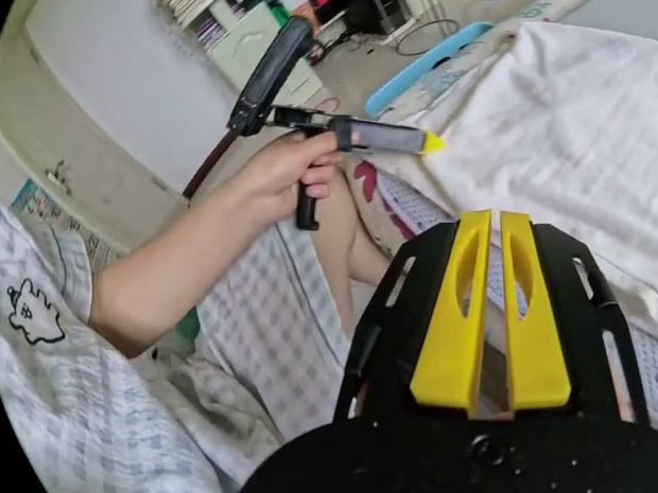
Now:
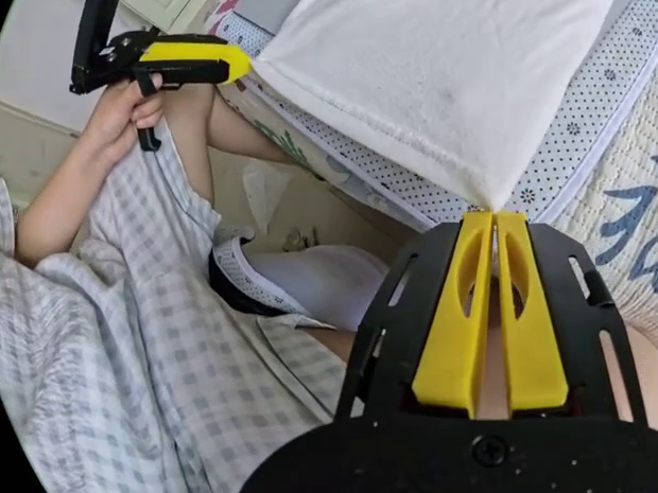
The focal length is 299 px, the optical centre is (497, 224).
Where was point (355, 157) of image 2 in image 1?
hidden
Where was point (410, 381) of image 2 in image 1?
on the gripper
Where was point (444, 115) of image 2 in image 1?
out of view
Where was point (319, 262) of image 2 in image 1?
hidden
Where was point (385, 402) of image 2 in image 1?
on the gripper
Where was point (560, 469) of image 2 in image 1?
on the gripper
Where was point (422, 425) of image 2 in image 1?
on the gripper
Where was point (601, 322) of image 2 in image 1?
on the gripper
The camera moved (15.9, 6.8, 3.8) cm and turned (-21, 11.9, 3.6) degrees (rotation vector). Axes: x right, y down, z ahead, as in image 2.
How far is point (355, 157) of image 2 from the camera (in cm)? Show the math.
In image 1: hidden, so can't triangulate
Estimated depth ≈ 24.4 cm
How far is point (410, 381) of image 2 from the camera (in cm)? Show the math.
In image 1: it moves with the camera, so can't triangulate
Estimated depth ≈ 6.1 cm
